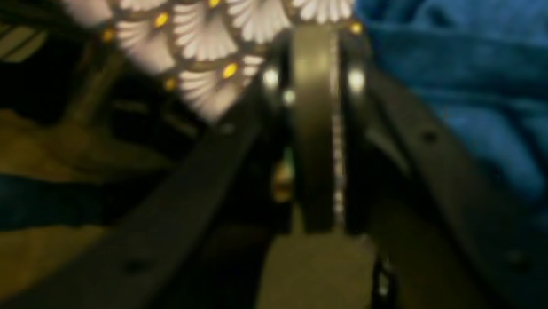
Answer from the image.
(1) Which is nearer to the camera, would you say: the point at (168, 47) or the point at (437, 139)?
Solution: point at (437, 139)
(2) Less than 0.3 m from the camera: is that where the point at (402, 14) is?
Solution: Yes.
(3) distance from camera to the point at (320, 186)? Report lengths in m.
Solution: 0.100
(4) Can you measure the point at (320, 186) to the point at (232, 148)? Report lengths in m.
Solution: 0.024
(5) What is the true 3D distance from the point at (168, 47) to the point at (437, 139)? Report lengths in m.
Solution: 0.140
